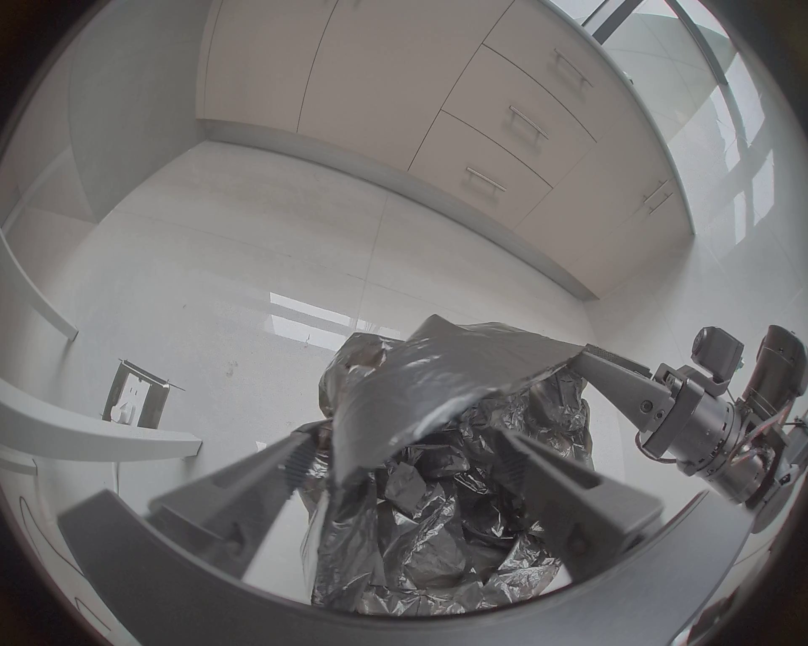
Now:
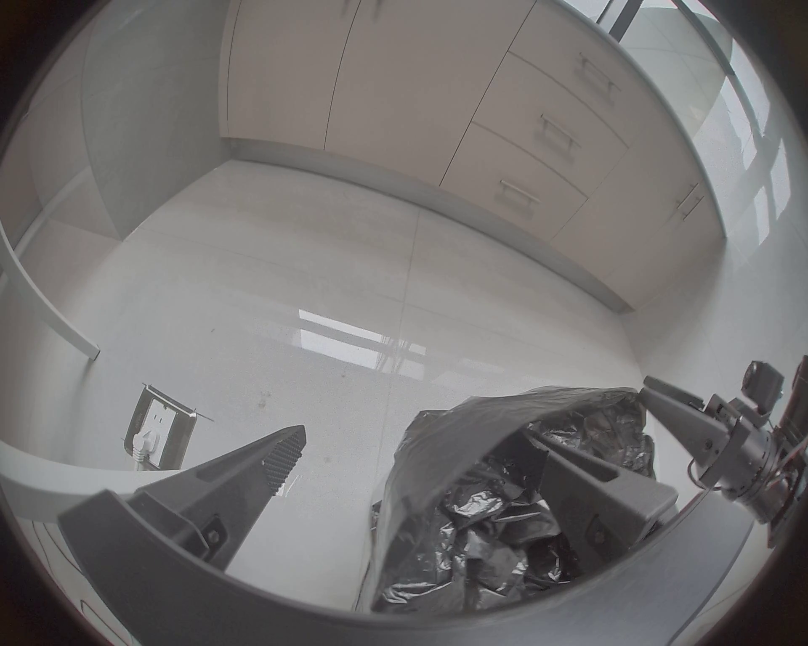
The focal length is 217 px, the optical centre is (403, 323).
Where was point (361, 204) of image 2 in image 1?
[331, 186]
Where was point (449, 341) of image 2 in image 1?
[408, 317]
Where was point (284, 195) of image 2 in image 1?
[255, 177]
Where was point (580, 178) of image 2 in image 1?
[546, 169]
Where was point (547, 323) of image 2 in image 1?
[508, 305]
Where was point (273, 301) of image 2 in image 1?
[241, 278]
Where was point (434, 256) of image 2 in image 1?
[399, 238]
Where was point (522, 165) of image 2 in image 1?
[488, 153]
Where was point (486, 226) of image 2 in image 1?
[453, 212]
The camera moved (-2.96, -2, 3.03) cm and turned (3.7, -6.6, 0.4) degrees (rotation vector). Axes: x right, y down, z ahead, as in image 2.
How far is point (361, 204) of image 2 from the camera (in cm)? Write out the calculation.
Same point in image 1: (331, 186)
Lens distortion: too large to triangulate
Depth: about 62.4 cm
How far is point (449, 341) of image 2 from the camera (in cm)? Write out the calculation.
Same point in image 1: (408, 317)
Lens distortion: small
Corrected for the turn = (408, 317) rotated by (-3.7, 6.6, -0.4) degrees = (433, 331)
Disparity in x = 433 - 449 = -16 px
Pixels from centre = 433 - 403 = 30 px
Depth = (focal length * move right - pixels from centre * move ahead) / disparity = (217 * (-2.96) - 30 * 3.03) / (-16) = (-642.32 - 90.9) / (-16) = -733.22 / (-16) = 45.8 cm
